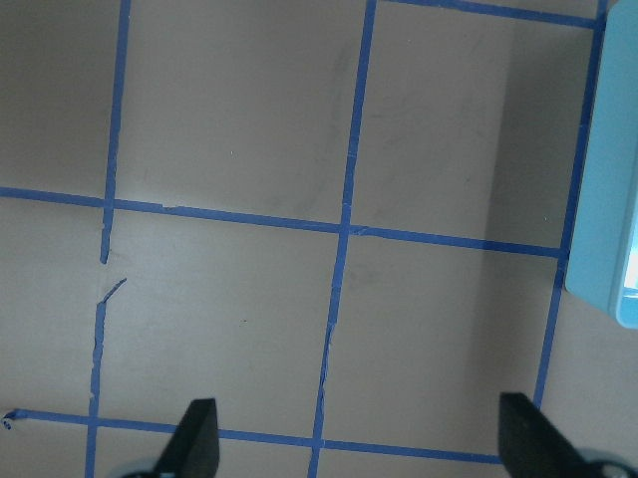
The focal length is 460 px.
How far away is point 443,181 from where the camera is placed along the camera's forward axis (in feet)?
1.60

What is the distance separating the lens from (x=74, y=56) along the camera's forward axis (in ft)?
1.52

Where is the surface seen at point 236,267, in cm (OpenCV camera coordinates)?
(-8.9, 3.0, 49.2)

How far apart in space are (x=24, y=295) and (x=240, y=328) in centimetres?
23.1

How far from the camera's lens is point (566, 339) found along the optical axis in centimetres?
51.0

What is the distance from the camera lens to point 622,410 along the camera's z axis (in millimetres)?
520

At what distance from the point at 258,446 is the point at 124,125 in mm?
373

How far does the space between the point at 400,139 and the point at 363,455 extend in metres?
0.35

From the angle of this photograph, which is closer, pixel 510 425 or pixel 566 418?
pixel 510 425

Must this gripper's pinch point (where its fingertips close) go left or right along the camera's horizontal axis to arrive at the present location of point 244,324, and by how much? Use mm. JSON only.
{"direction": "left", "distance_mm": 94}

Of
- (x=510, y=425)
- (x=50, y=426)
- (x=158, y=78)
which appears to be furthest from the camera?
(x=50, y=426)

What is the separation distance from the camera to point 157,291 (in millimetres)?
493

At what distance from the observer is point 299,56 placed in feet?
1.54

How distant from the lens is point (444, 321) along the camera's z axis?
50.4 centimetres

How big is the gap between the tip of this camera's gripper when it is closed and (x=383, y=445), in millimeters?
401

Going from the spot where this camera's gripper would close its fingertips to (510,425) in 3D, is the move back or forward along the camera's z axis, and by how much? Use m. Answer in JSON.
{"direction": "back", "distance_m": 0.025}

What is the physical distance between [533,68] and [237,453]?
52.0 cm

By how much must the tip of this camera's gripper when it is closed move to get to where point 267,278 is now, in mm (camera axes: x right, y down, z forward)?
(-69, -16, 334)

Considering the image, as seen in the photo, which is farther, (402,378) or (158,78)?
(402,378)

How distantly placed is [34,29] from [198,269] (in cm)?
29.0

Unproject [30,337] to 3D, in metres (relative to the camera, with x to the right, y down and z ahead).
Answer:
(-0.311, 0.105, 0.494)

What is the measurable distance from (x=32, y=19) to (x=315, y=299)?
402 millimetres

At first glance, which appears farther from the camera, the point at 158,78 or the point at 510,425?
the point at 158,78

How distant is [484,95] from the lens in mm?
479

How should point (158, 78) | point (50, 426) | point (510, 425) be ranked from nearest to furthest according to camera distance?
point (510, 425)
point (158, 78)
point (50, 426)

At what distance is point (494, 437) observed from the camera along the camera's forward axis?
20.46 inches

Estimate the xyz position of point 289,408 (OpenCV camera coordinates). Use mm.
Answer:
(-35, 187, 510)
